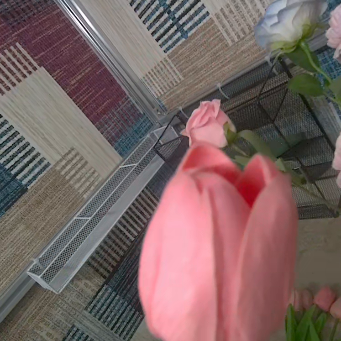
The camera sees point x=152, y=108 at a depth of 0.880 m.
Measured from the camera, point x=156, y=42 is 0.744 m away.
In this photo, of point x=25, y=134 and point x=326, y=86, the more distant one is point x=25, y=134.
